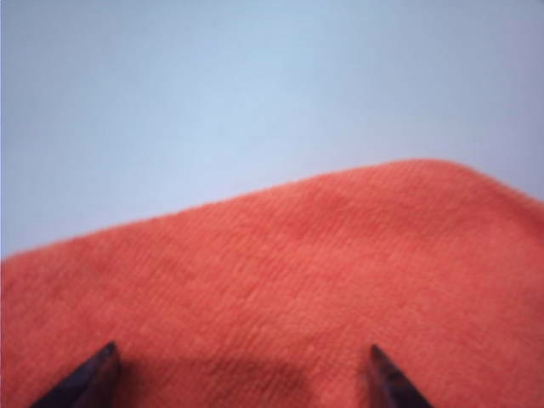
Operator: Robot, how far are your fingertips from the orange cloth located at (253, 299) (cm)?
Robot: That's about 2.4 cm.
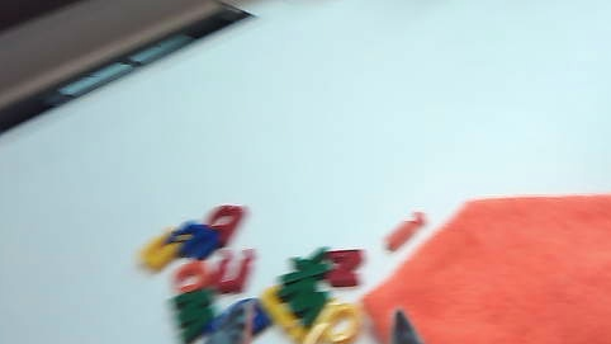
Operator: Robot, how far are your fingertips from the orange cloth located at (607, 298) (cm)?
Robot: That's about 23.7 cm.
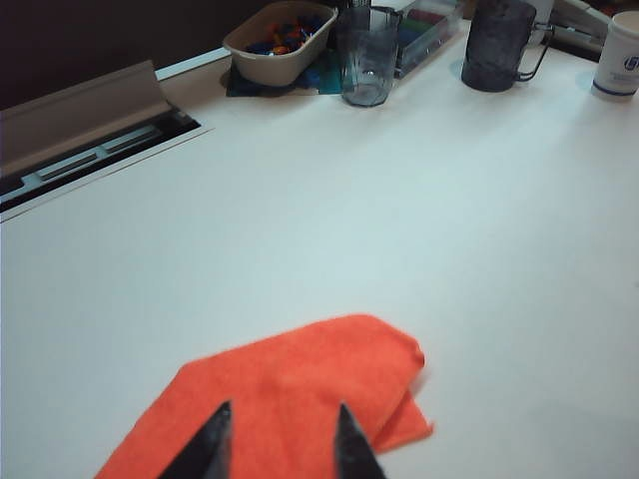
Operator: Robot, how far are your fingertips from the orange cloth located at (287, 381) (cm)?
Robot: That's about 22.5 cm.
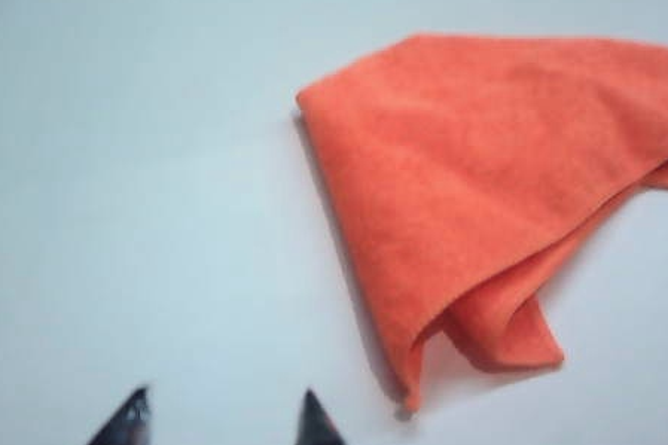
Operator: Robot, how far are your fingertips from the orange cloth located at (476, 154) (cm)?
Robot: That's about 23.0 cm.
